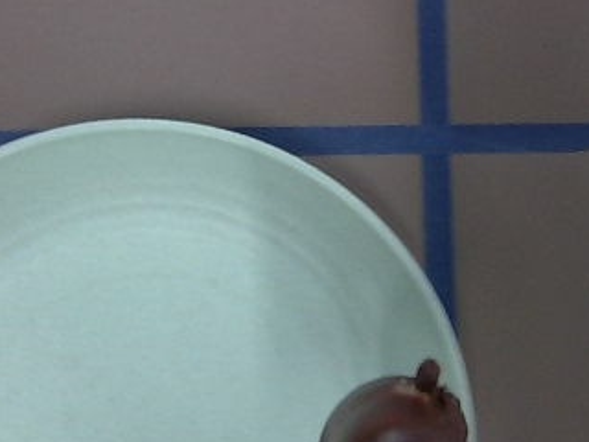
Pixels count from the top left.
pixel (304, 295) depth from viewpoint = 27.2 centimetres
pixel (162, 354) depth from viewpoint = 27.2 centimetres
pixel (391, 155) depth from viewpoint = 28.2 centimetres
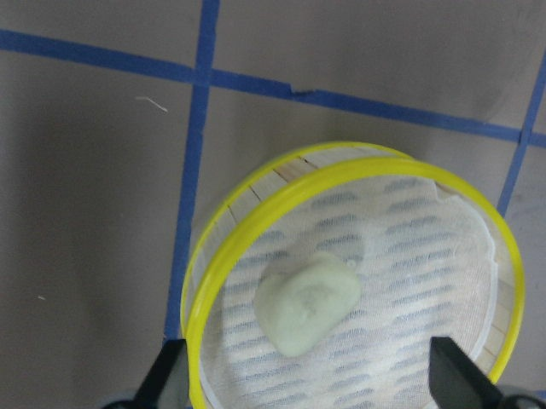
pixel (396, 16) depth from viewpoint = 25.0 centimetres
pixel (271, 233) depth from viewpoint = 23.8 centimetres
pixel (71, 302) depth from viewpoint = 25.0 centimetres
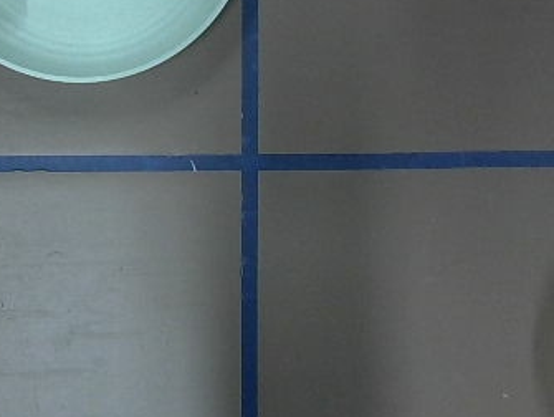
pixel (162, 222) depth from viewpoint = 46.1 centimetres
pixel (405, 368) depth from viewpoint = 48.9 centimetres
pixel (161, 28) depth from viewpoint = 44.2 centimetres
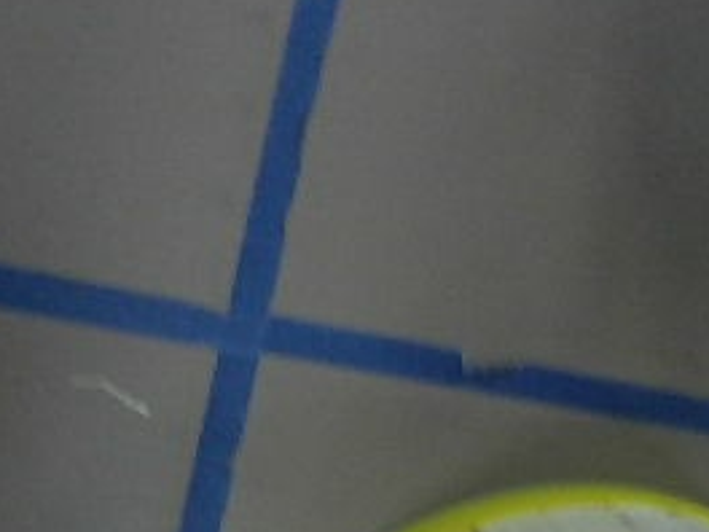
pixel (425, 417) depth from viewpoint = 31.3 centimetres
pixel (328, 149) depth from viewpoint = 30.1 centimetres
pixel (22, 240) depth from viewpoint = 29.0 centimetres
